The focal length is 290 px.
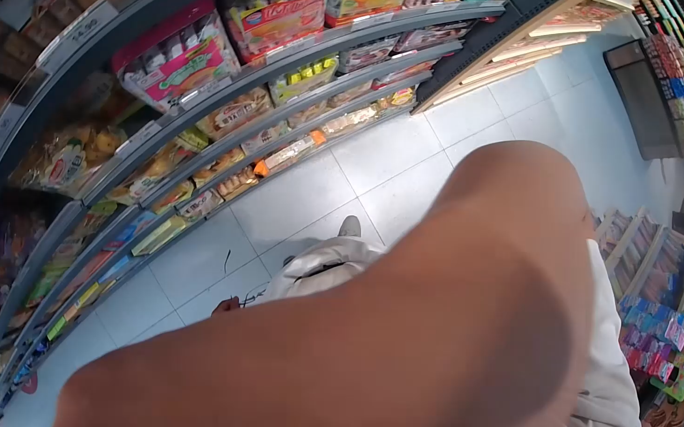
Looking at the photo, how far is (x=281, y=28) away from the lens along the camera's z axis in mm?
427

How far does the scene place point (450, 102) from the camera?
162.0 cm

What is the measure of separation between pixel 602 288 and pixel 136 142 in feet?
2.226

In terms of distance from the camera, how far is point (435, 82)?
1196 mm

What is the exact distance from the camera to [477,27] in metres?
0.763

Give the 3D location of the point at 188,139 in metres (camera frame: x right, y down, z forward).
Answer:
(-0.369, -0.189, 0.609)

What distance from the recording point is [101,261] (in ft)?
2.838

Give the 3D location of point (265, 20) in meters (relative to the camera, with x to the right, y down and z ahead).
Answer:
(-0.119, -0.309, 0.366)

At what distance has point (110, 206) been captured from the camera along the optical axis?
65.3 cm

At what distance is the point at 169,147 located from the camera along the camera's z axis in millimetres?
567

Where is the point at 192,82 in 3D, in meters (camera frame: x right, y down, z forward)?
(-0.249, -0.230, 0.401)

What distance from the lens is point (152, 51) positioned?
302 millimetres

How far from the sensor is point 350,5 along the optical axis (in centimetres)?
44.3
